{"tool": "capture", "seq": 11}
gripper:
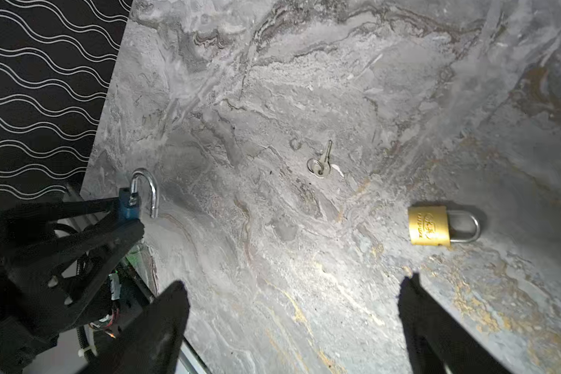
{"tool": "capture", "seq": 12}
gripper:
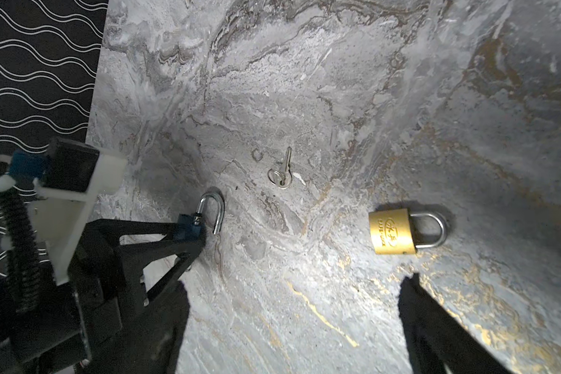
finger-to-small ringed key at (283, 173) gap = 4.9 inches
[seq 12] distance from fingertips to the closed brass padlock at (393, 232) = 3.3 inches
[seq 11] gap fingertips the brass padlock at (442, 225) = 4.8 inches
